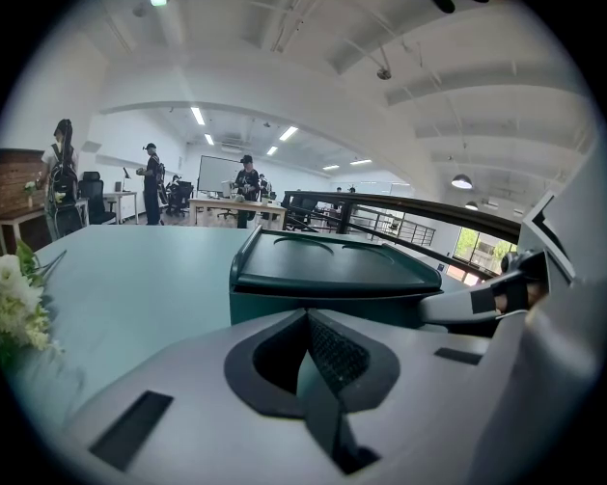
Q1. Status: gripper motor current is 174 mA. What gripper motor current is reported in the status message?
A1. The reported gripper motor current is 174 mA.

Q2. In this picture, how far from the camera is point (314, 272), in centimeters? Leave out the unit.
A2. 13.1

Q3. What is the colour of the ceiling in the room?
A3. The ceiling is white.

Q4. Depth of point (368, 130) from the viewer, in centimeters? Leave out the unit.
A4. 238.9

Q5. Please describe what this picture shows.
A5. A wide-angle view from a gripper shows a dark green object on a pale table with flowers at its left, while several people stand among desks and chairs in a bright room behind.

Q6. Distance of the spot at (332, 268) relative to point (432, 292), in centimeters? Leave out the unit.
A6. 13.7

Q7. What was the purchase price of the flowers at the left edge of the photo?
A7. Cannot be determined from the photo.

